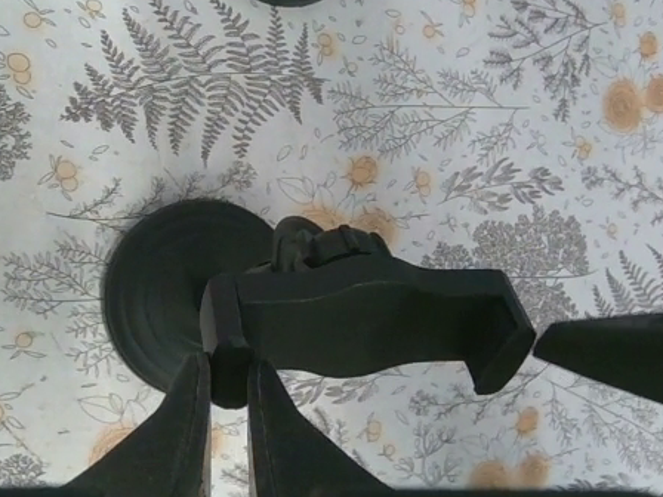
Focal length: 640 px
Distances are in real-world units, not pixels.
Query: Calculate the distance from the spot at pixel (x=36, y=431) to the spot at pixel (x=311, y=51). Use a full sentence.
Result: The distance separating the spot at pixel (x=36, y=431) and the spot at pixel (x=311, y=51) is roughly 274 millimeters.
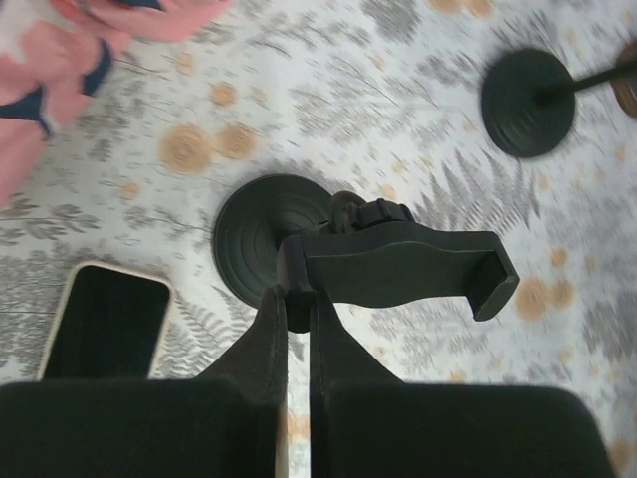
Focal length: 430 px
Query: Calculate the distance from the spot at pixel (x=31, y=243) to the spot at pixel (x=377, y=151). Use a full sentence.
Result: The distance separating the spot at pixel (x=31, y=243) and the spot at pixel (x=377, y=151) is roughly 284 millimeters.
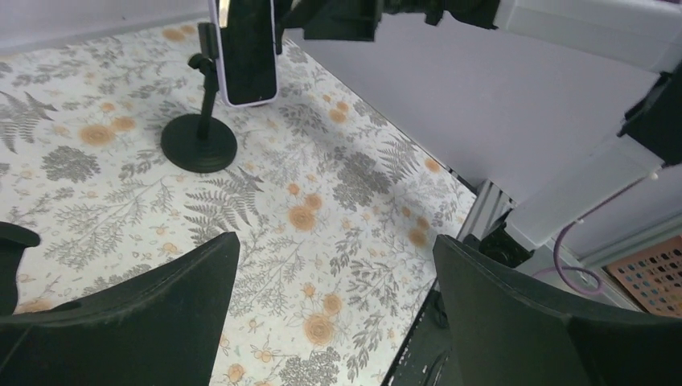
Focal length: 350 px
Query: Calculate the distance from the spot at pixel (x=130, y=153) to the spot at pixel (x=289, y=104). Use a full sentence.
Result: The distance separating the spot at pixel (x=130, y=153) and the spot at pixel (x=289, y=104) is roughly 310 millimeters.
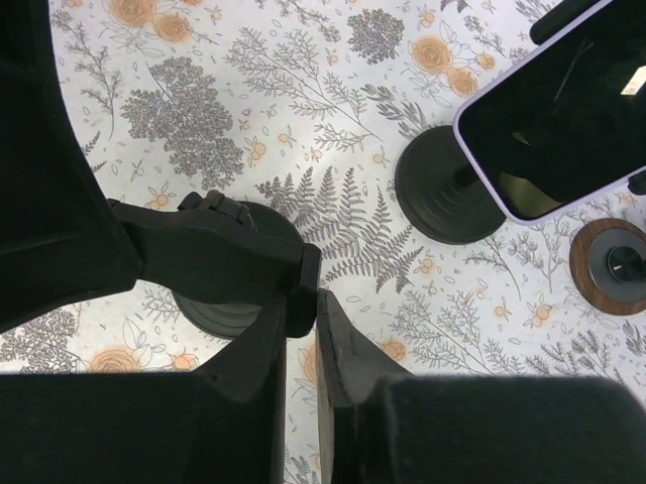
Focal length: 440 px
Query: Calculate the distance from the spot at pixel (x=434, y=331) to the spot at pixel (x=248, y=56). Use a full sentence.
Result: The distance separating the spot at pixel (x=434, y=331) and the spot at pixel (x=248, y=56) is roughly 301 millimeters.
